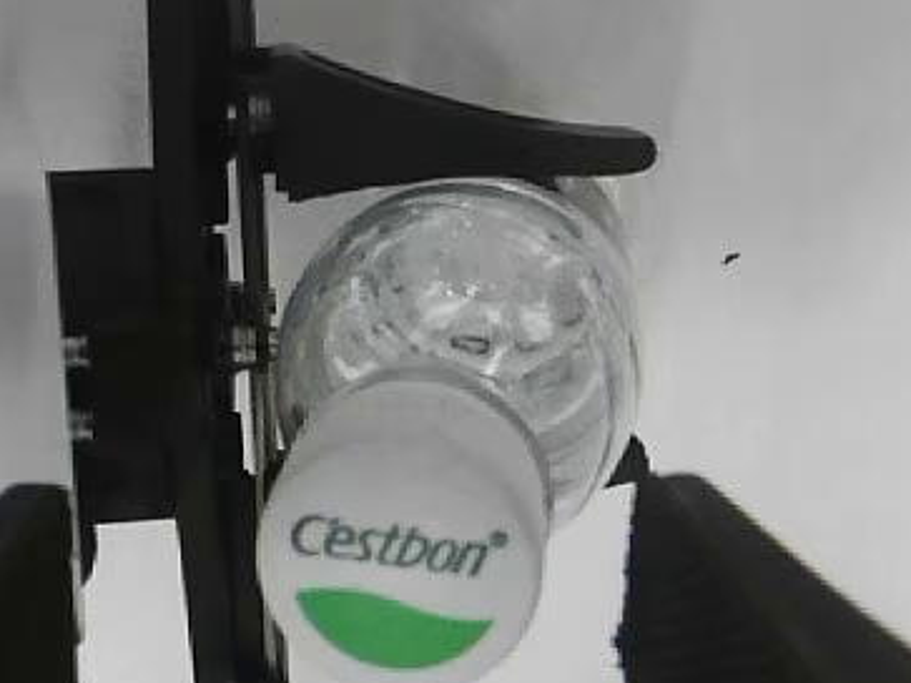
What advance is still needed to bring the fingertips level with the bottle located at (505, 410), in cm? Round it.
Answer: 3 cm
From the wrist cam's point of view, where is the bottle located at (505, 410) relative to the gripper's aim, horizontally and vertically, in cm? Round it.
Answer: right: 2 cm / up: 0 cm
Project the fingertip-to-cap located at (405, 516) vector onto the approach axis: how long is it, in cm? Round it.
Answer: 1 cm
